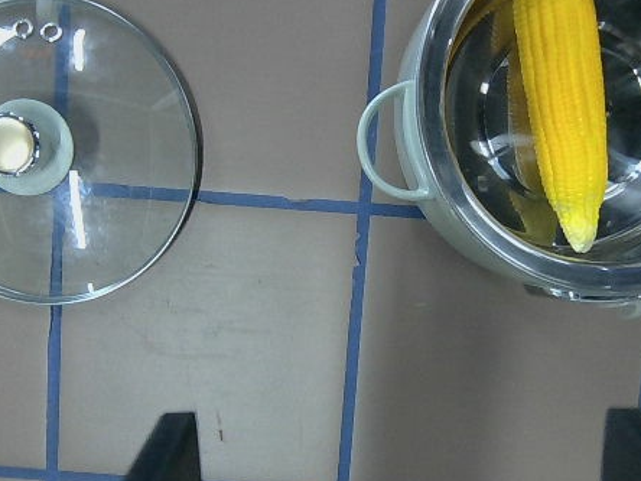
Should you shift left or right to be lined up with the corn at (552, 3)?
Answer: Right
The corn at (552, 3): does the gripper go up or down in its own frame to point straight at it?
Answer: Up
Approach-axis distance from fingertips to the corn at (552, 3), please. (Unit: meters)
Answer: 0.306 m
